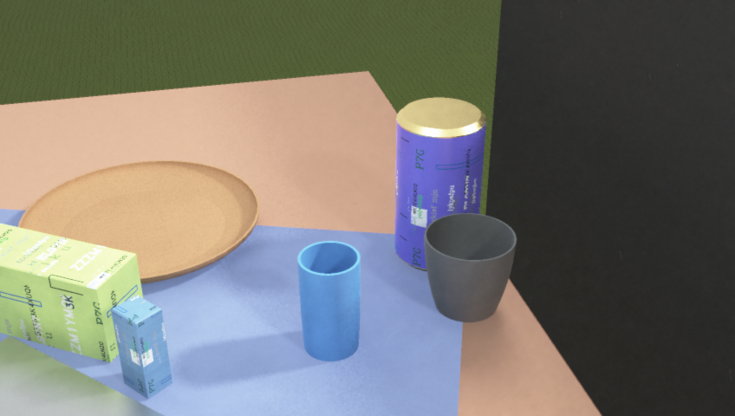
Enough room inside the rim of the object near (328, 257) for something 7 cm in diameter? nope
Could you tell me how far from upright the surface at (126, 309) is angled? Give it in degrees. 90
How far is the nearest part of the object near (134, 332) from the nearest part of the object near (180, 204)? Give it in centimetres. 8
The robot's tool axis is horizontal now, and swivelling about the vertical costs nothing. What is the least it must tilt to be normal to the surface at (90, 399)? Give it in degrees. 90
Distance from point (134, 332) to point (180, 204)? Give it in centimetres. 25
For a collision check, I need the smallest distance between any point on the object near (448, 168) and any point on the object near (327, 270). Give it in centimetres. 9
